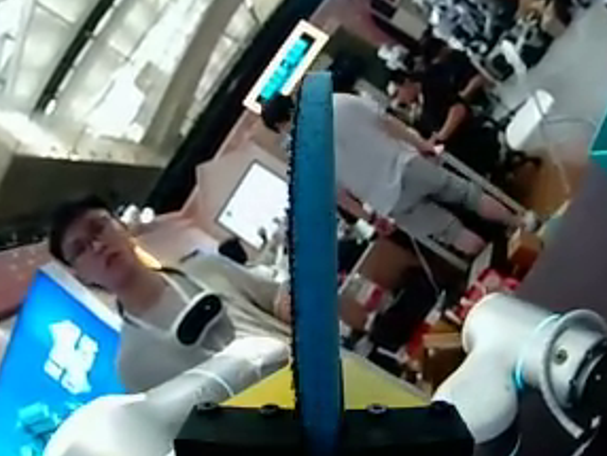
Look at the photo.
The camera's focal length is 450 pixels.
camera distance the surface at (100, 88) minus the surface at (279, 310): 4.52 m
sensor-to-insole located at (317, 291) distance: 0.09 m
real distance the surface at (501, 257) to the insole located at (317, 291): 2.22 m
depth gap the surface at (172, 90) vs the surface at (501, 257): 4.29 m
the surface at (402, 297) range from camera: 2.53 m
